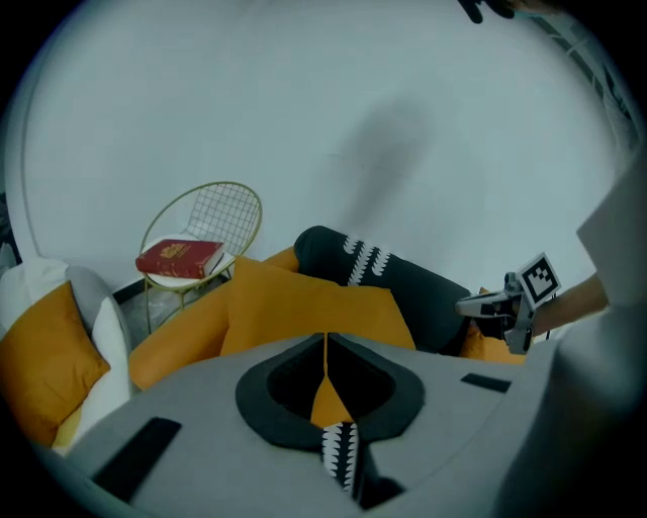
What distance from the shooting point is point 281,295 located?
0.282 meters

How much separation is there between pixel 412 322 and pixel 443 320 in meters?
0.138

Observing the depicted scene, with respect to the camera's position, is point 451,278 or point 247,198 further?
point 247,198

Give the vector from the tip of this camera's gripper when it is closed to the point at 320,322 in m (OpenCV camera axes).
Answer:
(-0.016, 0.069, 0.166)

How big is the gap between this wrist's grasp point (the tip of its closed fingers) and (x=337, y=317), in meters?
0.204

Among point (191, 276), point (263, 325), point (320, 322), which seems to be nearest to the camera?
point (263, 325)

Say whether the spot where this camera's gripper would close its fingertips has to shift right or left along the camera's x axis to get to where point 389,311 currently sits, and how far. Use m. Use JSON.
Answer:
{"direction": "right", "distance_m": 0.183}

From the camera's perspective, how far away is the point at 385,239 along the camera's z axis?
57.8cm

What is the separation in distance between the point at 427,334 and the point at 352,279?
41.2cm

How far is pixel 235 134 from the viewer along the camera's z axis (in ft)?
1.847

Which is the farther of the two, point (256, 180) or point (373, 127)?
point (256, 180)

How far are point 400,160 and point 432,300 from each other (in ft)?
1.804

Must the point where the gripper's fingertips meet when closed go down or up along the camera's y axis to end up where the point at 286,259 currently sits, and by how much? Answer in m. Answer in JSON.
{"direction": "up", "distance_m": 0.046}

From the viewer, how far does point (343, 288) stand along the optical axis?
0.390 meters

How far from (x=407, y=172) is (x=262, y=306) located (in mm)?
610

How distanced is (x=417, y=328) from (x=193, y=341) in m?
0.715

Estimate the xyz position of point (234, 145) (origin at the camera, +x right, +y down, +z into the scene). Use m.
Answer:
(-0.449, -0.554, 0.586)

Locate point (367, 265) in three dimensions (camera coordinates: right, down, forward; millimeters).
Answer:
(158, 30, 558)

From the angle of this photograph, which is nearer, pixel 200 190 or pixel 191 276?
pixel 191 276

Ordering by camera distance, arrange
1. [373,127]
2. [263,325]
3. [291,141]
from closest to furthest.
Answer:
[263,325], [373,127], [291,141]

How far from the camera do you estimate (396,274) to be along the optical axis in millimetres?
545

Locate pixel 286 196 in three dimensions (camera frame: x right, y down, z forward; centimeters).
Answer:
(-16.6, -26.2, 62.1)

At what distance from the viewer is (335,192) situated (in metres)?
0.567

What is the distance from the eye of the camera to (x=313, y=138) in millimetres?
508

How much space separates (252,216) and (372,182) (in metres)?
0.548

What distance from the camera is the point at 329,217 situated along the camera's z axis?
23.90 inches

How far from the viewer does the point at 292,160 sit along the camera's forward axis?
1.836 ft
